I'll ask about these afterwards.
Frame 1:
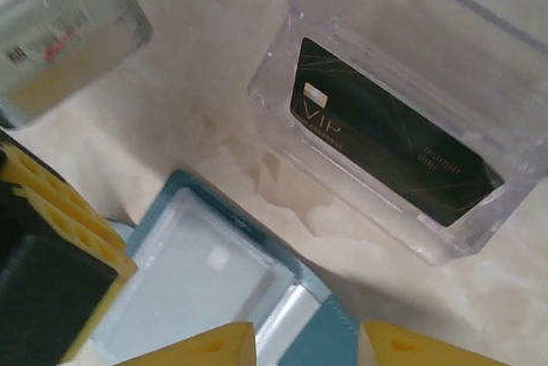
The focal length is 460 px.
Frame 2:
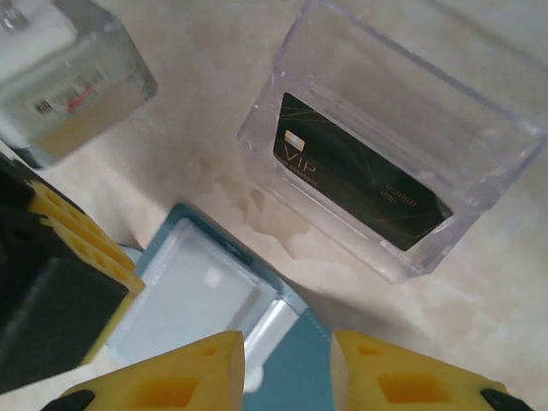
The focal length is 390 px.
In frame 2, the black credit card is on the right.
